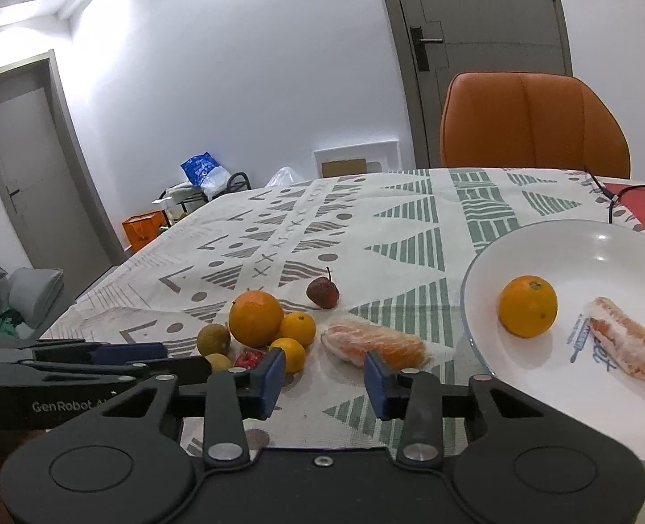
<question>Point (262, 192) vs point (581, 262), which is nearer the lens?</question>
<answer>Point (581, 262)</answer>
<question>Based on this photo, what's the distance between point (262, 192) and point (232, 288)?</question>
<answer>11.9 inches</answer>
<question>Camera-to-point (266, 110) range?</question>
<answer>67.7 inches</answer>
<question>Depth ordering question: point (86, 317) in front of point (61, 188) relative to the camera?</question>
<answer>Yes</answer>
